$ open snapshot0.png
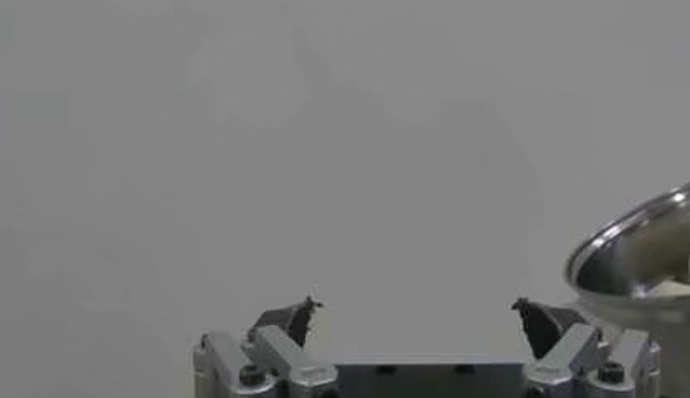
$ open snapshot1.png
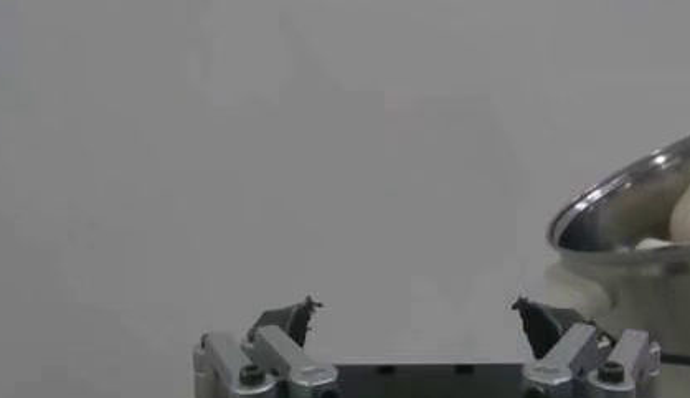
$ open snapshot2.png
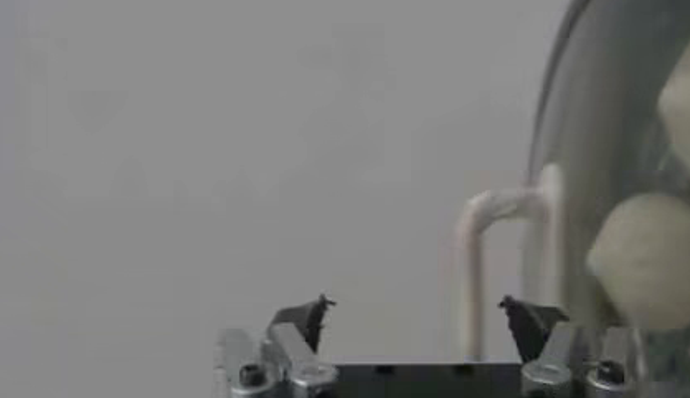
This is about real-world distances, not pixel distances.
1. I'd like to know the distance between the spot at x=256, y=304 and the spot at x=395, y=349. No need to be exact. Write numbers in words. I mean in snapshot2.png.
fourteen centimetres
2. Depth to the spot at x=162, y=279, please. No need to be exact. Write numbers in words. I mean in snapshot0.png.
sixty-nine centimetres
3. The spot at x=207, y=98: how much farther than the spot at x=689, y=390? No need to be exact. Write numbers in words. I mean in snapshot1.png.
thirty-seven centimetres
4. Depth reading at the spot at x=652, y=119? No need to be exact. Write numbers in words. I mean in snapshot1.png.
sixty-two centimetres
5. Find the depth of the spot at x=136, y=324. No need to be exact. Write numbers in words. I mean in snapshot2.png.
fifty-four centimetres
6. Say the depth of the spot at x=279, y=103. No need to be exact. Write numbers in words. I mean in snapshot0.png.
sixty-six centimetres
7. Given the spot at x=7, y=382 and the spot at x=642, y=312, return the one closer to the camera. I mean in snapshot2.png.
the spot at x=642, y=312
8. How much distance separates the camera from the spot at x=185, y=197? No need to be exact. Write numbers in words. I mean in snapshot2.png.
fifty-three centimetres
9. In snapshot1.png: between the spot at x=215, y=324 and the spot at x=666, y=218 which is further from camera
the spot at x=215, y=324
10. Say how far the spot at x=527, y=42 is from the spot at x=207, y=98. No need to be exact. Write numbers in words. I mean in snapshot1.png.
thirty-nine centimetres
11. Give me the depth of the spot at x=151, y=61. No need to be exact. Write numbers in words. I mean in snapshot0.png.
sixty-seven centimetres
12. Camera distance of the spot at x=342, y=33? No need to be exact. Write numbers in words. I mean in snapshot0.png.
sixty-four centimetres
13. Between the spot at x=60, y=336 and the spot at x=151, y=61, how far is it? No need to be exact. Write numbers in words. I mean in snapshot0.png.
thirty-six centimetres
